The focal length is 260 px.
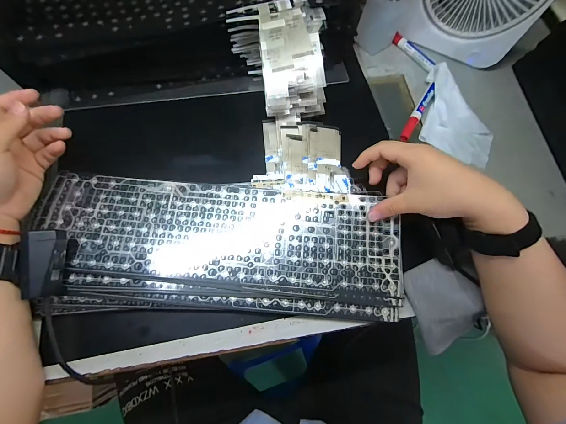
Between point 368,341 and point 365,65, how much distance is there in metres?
0.534

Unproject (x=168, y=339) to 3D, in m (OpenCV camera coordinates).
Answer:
(-0.130, 0.145, 0.299)

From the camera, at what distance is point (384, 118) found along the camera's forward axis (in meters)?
0.426

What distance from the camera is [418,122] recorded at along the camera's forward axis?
422mm

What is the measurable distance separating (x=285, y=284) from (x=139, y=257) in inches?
6.88

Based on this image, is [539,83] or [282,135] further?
[539,83]

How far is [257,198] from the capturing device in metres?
0.338

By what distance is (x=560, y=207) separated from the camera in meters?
0.390

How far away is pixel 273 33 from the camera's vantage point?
313 mm

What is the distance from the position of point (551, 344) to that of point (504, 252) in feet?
0.383

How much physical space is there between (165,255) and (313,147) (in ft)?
0.788

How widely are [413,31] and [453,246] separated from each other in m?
0.401

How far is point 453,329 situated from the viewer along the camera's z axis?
331 millimetres

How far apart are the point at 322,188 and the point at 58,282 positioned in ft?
1.056

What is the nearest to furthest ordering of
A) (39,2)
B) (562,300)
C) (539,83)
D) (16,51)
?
(562,300), (16,51), (39,2), (539,83)

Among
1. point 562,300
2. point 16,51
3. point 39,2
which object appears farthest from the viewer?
point 39,2

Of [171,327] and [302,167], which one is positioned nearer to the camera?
[171,327]

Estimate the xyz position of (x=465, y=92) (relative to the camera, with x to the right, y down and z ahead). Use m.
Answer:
(0.354, -0.233, 0.509)

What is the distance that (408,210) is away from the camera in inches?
11.74

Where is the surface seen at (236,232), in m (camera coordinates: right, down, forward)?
(-0.057, 0.026, 0.324)

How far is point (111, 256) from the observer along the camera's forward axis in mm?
307

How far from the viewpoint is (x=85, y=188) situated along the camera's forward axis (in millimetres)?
336

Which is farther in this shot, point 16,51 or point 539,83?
point 539,83
